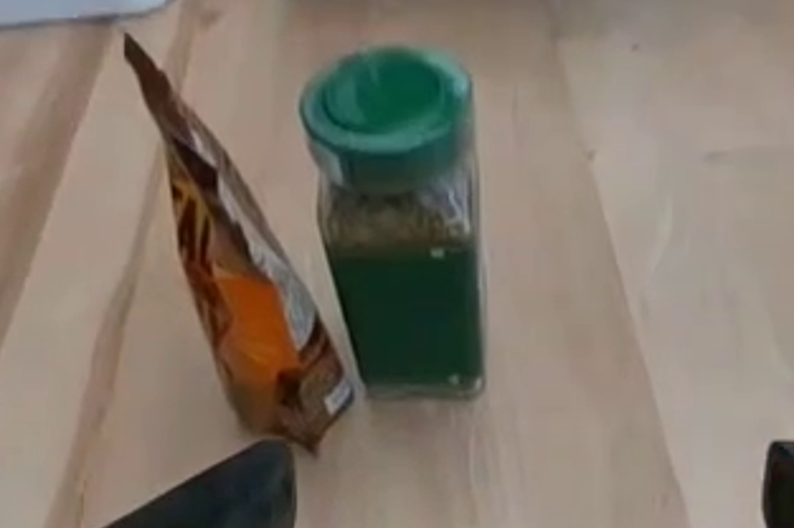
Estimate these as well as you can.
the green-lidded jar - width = 0.042 m.
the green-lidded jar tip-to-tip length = 0.109 m.
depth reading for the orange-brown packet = 0.207 m.
